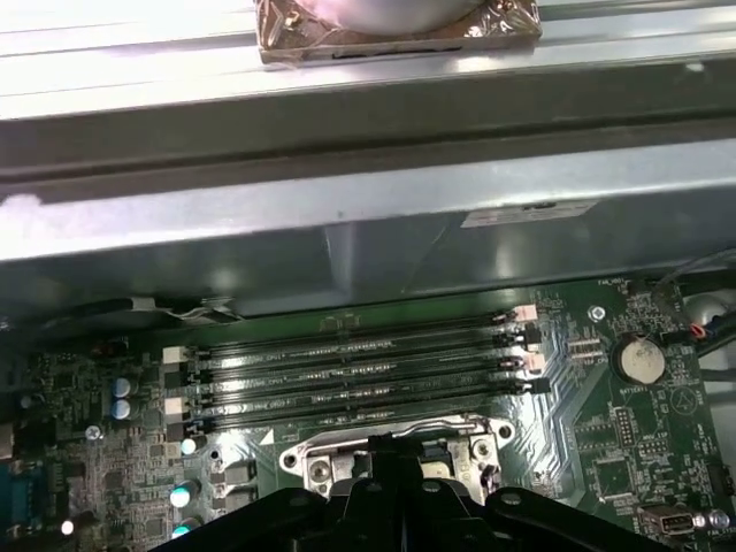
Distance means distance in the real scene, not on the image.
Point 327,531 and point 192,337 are 13 centimetres apart.
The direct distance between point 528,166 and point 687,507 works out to 21 centimetres.
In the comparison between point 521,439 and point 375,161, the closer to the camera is point 375,161.
